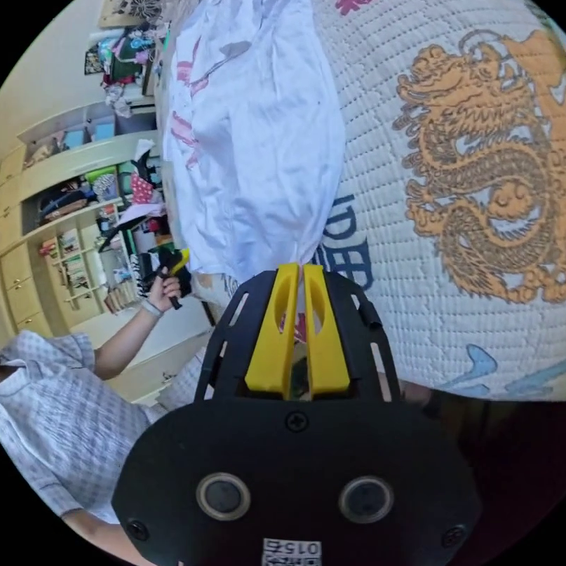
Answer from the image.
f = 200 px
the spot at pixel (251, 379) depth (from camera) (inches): 2.5
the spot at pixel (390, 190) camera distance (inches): 4.4
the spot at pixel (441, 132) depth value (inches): 2.8
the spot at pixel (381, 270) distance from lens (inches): 5.5
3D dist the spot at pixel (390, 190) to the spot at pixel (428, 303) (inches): 3.4
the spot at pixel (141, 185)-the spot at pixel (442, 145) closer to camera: spot at pixel (442, 145)
